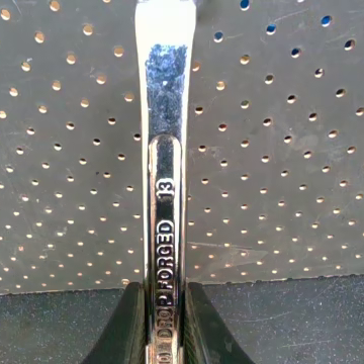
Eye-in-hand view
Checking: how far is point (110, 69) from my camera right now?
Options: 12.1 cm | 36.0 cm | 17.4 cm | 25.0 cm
17.4 cm
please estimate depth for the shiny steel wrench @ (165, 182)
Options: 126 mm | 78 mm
78 mm
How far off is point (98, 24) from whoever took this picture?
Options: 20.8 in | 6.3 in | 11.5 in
6.3 in
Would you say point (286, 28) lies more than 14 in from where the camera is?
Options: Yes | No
No
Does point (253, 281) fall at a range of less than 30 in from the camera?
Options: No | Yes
Yes
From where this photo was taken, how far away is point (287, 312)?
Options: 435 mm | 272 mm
272 mm
